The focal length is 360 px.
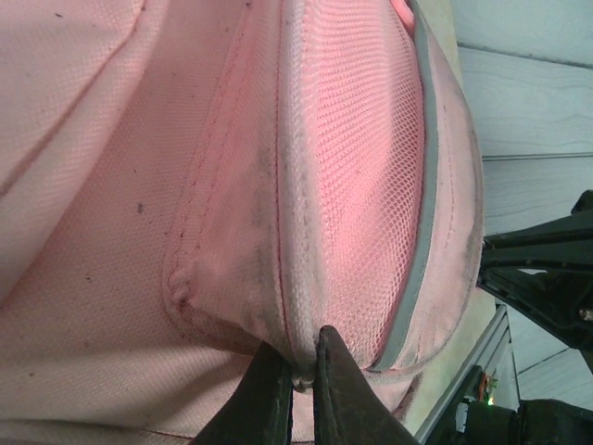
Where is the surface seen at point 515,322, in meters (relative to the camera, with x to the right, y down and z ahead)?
(0.427, 0.192, 0.694)

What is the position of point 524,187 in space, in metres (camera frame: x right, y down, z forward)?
(0.418, -0.063, 0.651)

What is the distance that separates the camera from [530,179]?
645 mm

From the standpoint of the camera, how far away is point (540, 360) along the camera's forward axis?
0.688 m

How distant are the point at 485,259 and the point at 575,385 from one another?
0.684m

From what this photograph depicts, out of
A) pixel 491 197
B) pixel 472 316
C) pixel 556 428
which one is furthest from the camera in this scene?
pixel 491 197

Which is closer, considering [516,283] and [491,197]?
[516,283]

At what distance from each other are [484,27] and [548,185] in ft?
0.993

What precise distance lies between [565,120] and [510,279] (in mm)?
571

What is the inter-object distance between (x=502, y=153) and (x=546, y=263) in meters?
0.573

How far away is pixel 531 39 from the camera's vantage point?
60.8 cm

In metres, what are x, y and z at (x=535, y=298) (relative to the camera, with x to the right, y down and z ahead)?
(0.126, 0.040, 0.188)

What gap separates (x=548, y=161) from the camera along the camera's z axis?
62.6cm

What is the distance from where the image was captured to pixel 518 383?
0.701m

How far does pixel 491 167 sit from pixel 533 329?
0.317 m

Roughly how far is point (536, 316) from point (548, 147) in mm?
564

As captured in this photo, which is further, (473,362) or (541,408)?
(473,362)

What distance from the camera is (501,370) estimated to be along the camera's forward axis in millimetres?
644

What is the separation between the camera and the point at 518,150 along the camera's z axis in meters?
0.649

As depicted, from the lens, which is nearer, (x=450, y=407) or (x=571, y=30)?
(x=450, y=407)

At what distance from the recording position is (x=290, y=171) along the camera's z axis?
12.8 centimetres

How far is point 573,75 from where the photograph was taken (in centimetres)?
58.6

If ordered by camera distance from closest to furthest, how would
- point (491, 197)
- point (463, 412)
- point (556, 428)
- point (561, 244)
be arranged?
point (561, 244) → point (556, 428) → point (463, 412) → point (491, 197)
